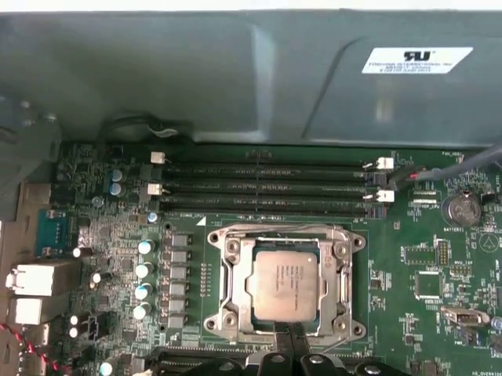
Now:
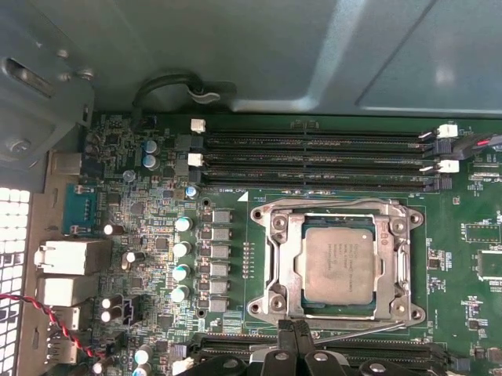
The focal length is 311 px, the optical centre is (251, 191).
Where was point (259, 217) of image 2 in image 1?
[215, 240]
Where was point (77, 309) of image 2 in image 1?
[47, 325]
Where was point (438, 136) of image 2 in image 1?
[378, 167]
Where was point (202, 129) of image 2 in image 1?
[161, 161]
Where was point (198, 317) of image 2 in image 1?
[160, 332]
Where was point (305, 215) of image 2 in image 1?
[256, 239]
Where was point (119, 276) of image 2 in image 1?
[88, 294]
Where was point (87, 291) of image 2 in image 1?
[57, 308]
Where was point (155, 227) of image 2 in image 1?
[121, 249]
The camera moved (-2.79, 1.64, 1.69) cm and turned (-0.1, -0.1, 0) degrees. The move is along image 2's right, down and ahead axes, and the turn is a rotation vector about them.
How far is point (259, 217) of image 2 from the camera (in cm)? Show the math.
In image 1: (215, 240)
Lens distortion: small
Without the rotation = (215, 240) rotated by (0.1, 0.1, 0) degrees = (216, 239)
Parallax in x = 216 - 259 = -43 px
Pixels from centre = 216 - 251 = -35 px
Depth = (focal length · move right - pixels from centre · move ahead) / parallax = (311 · (-2.79) - (-35) · 1.69) / (-43) = (-867.69 - (-59.15)) / (-43) = -808.54 / (-43) = 18.8 cm
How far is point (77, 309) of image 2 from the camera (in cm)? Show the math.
In image 1: (47, 325)
Lens distortion: small
Without the rotation = (47, 325) rotated by (0.1, 0.1, 0) degrees = (48, 324)
Parallax in x = 48 - 77 = -29 px
Pixels from centre = 48 - 251 = -203 px
Depth = (focal length · move right - pixels from centre · move ahead) / parallax = (311 · (-2.79) - (-203) · 1.69) / (-29) = (-867.69 - (-343.07)) / (-29) = -524.62 / (-29) = 18.1 cm
